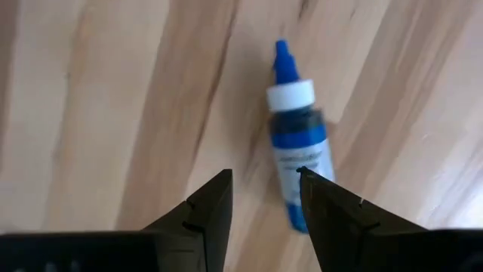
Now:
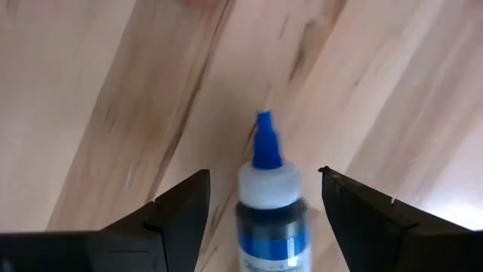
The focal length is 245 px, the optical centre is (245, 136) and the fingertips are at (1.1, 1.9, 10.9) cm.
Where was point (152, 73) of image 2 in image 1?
[194, 32]
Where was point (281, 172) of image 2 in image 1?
[299, 82]
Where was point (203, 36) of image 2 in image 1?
out of view
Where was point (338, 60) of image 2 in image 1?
out of view
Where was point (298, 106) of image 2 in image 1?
[307, 38]
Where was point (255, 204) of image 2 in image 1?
[282, 108]
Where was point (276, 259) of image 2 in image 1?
[302, 146]
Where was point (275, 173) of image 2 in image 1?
[294, 84]
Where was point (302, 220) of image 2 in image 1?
[320, 119]
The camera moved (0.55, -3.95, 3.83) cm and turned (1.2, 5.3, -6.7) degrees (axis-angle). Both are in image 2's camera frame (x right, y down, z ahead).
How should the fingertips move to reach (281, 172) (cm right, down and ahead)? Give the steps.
In image 1: (299, 82)
Lens distortion: small
With the camera's turn undone = (299, 82) rotated by (-1.2, -5.3, 6.7) degrees = (281, 93)
Shift in y = 93 - 172 = -79 px
Pixels from centre = 93 - 136 = -43 px
Depth = (focal length · move down - pixels from centre · move ahead) / shift = (245 · (-3.95) - (-43) · 3.83) / (-79) = (-967.75 - (-164.69)) / (-79) = -803.06 / (-79) = 10.2 cm
Right of the camera = (x - centre x) · depth / focal length = (281 - 245) · 10.2 / 245 = 1.5 cm
Down from the camera = (y - centre y) · depth / focal length = (172 - 136) · 10.2 / 245 = 1.5 cm
Offset = (right, down, depth) - fingertips = (1.5, 1.5, 10.2) - (1.1, 1.9, 10.9) = (0.4, -0.4, -0.7) cm
Between the fingers? yes
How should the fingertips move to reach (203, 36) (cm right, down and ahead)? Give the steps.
In image 1: out of view, so can't triangulate
Estimated depth ≈ 11.3 cm
Right of the camera = (x - centre x) · depth / focal length = (203 - 245) · 11.3 / 245 = -1.9 cm
Down from the camera = (y - centre y) · depth / focal length = (36 - 136) · 11.3 / 245 = -4.6 cm
Offset = (right, down, depth) - fingertips = (-1.9, -4.6, 11.3) - (1.1, 1.9, 10.9) = (-3.0, -6.5, 0.4) cm
Between the fingers? no
